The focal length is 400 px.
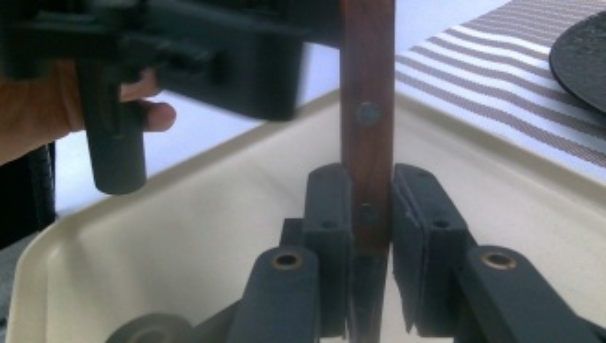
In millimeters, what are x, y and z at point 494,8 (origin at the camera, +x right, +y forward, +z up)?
(203, 407, 173)

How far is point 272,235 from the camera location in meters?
0.220

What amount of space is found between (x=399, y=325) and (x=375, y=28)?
0.120m

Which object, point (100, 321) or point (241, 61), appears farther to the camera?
point (100, 321)

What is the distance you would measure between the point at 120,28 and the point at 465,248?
0.297 feet

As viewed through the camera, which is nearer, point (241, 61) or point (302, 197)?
point (241, 61)

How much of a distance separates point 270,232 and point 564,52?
9.08 inches

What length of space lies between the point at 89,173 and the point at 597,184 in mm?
350

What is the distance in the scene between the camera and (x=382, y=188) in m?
0.089

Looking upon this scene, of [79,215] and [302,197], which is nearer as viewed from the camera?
[302,197]

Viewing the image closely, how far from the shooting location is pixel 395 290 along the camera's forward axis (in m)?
0.172

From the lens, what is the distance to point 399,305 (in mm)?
166

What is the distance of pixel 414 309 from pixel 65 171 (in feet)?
1.155

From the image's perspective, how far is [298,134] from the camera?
0.297 meters

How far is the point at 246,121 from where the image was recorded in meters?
0.340

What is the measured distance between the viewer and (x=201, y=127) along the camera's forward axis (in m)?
0.353

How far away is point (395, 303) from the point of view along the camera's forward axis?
0.548 feet

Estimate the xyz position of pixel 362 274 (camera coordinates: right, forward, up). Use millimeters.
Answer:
(14, 91, -24)

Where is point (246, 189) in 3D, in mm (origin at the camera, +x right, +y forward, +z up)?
(-35, 260, -12)

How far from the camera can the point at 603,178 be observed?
0.626ft

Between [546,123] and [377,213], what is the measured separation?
0.665ft

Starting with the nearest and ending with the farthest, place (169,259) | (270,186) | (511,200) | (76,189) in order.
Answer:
(511,200)
(169,259)
(270,186)
(76,189)

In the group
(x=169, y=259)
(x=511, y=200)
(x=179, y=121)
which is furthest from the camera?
(x=179, y=121)
